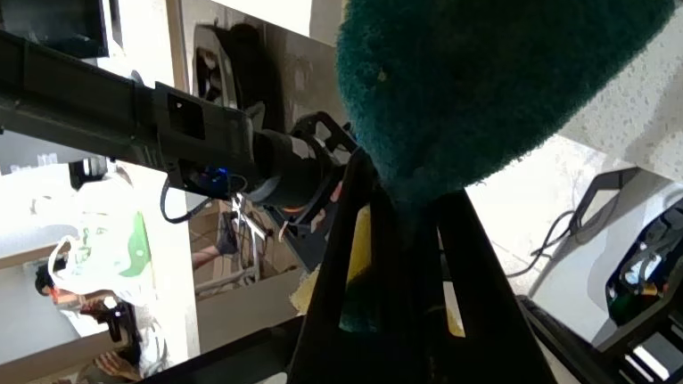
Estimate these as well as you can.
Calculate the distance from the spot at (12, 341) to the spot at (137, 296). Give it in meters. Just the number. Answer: 3.42
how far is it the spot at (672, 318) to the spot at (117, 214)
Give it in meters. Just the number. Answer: 1.34
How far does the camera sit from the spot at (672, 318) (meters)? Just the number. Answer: 0.99
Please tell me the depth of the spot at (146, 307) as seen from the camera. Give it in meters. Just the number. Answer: 1.76
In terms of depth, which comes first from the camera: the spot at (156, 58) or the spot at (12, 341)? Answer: spot at (156, 58)
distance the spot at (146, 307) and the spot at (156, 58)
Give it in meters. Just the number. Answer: 0.82
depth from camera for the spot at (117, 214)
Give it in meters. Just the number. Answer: 1.59
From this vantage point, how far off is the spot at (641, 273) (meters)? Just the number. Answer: 1.08
